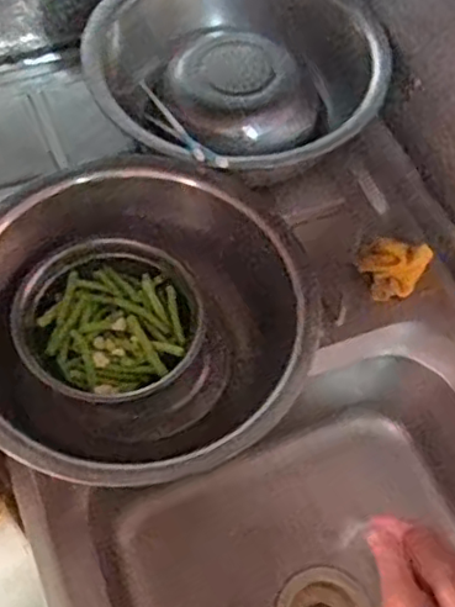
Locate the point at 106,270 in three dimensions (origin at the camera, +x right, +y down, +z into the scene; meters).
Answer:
(-0.128, -0.033, 0.765)

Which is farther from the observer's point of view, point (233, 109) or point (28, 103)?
point (28, 103)

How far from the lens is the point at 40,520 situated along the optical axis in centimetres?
63.8

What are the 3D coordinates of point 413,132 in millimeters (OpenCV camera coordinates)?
(217, -197, 861)

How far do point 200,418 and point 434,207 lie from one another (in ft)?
1.25

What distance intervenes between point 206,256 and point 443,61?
0.32m

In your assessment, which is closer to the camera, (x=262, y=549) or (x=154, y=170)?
(x=154, y=170)

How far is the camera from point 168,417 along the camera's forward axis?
2.368 ft

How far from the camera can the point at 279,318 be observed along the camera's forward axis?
0.74m

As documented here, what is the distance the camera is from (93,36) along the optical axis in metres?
0.84

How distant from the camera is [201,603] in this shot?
821 mm

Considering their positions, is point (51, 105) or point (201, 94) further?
point (51, 105)

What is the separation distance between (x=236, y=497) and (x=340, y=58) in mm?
551

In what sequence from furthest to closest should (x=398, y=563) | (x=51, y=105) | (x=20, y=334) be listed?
(x=51, y=105) > (x=20, y=334) > (x=398, y=563)

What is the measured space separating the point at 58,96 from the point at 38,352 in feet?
1.31

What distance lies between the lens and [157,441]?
2.334 feet

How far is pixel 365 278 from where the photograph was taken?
31.56 inches

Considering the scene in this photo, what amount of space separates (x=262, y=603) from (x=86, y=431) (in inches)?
12.83

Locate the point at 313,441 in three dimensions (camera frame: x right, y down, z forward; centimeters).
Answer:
(10.7, 17.3, 88.2)

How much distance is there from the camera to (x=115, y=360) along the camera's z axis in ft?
2.33

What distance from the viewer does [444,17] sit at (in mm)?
755

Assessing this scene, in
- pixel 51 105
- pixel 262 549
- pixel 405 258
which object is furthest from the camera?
pixel 51 105

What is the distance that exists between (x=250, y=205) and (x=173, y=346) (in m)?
0.16
